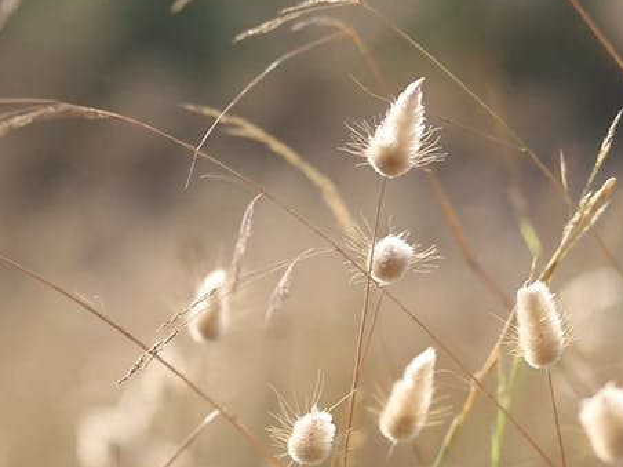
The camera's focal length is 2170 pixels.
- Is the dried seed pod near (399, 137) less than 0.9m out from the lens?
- yes
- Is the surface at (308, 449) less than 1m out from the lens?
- yes
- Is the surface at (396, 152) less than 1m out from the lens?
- yes
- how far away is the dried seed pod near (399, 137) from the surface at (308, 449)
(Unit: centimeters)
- 9.0cm
